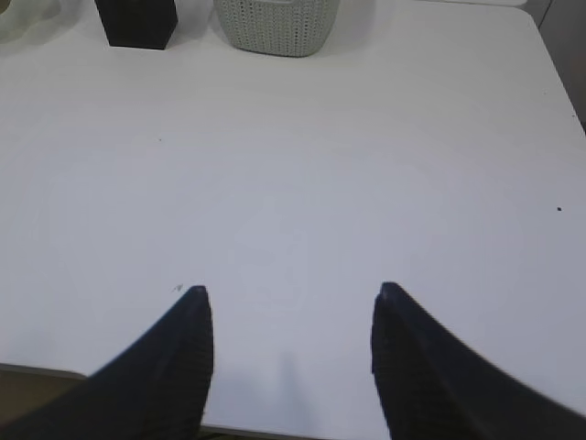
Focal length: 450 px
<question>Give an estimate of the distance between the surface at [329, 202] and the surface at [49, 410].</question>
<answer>360 millimetres</answer>
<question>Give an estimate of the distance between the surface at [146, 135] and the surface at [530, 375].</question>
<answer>406 millimetres</answer>
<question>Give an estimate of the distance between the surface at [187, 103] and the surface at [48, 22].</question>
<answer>264 millimetres</answer>
